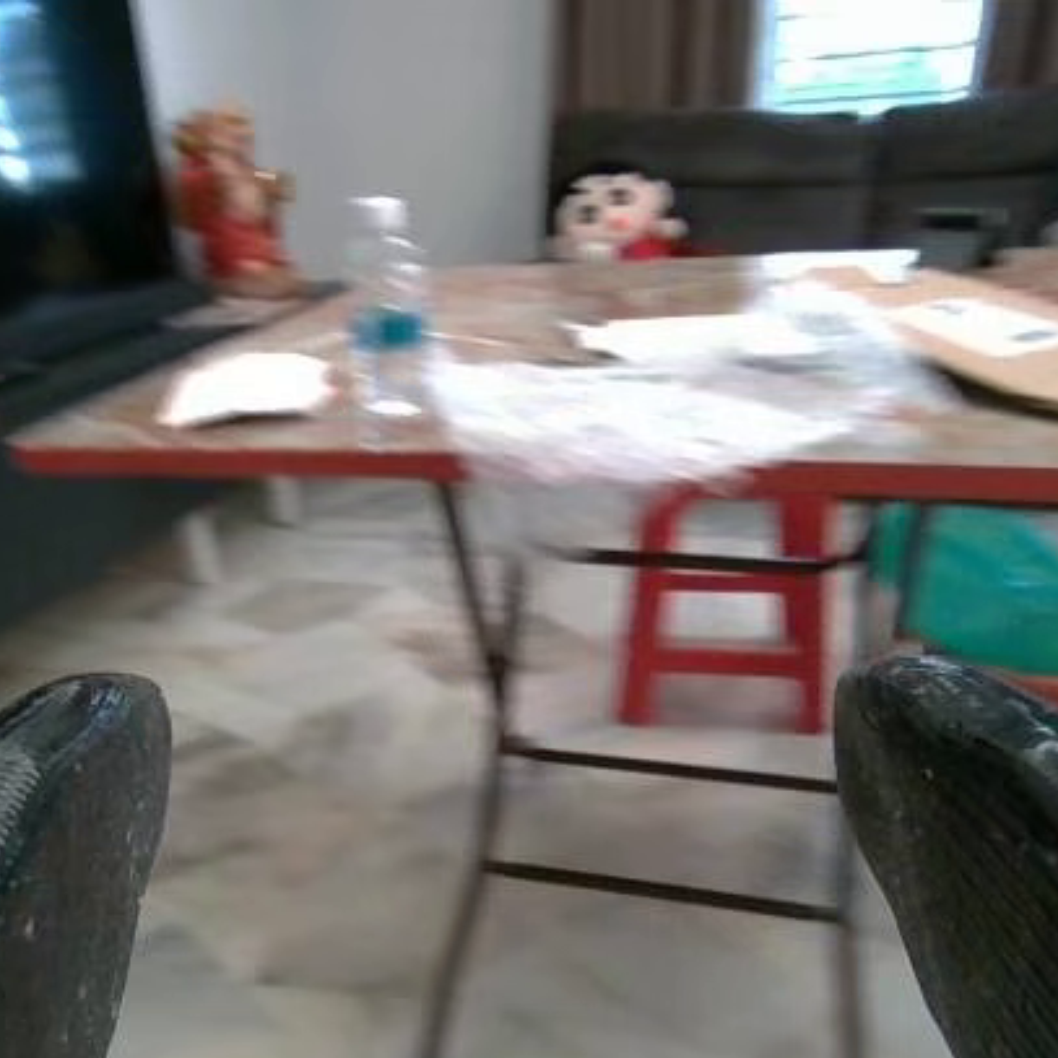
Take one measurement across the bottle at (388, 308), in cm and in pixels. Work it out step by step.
Physical size ≈ 4.9 cm
Edge pixels: (354, 308), (427, 308)
Size in the image = 427 - 354 = 73 px
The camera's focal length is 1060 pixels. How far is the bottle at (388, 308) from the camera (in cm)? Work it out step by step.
Distance = focal length * physical size / size in the image = 1060 * 4.9 / 73 = 71.2 cm
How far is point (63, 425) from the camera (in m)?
0.782
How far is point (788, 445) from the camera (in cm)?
56.9
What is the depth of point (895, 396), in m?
0.641
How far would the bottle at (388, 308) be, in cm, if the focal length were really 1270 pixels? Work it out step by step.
Distance = focal length * physical size / size in the image = 1270 * 4.9 / 73 = 85.2 cm
